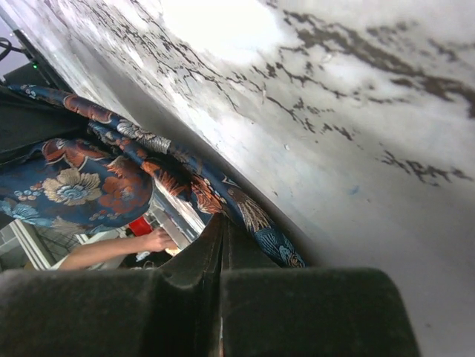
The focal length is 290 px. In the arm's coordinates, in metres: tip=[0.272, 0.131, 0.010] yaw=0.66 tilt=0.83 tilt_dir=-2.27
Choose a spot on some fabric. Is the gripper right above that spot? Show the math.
Fabric: at (86, 184)
Going straight down, the gripper lands at: (233, 213)
Gap right in the image ≈ -0.052 m
Gap up in the image ≈ 0.020 m
Image right, in the arm's axes = (cos(yaw), sin(yaw)) = (cos(0.66), sin(0.66)) = (0.790, 0.613)
Image up, in the arm's axes = (-sin(yaw), cos(yaw)) = (-0.613, 0.790)
Move = gap right × image right + gap up × image up = -0.052 × (0.790, 0.613) + 0.020 × (-0.613, 0.790) = (-0.053, -0.016) m
Target = tip + move = (0.272, 0.131) + (-0.053, -0.016) = (0.219, 0.115) m
Length of the move = √((-0.053)² + (-0.016)²) = 0.055 m
Lined up (within 0.02 m)? 0.055 ≥ 0.02, so no
